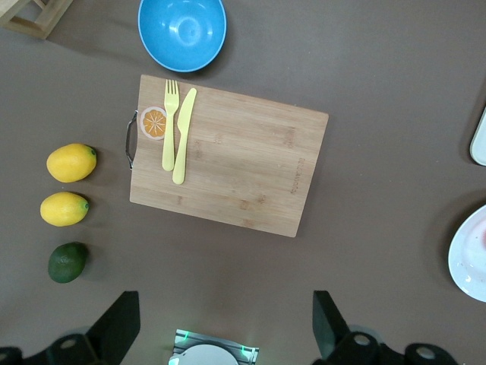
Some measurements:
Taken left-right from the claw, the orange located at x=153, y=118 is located 15.4 cm to the left.
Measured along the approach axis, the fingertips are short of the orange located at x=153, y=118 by 36.8 cm.
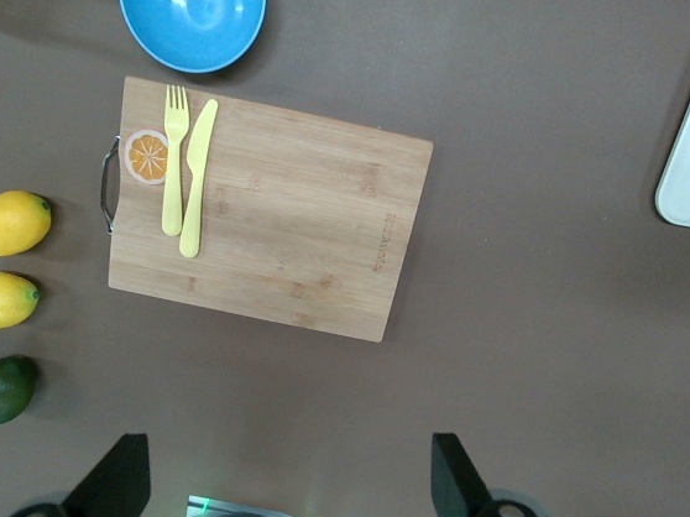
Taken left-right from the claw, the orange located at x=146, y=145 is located 17.7 cm to the left.
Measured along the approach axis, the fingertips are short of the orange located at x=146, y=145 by 36.0 cm.
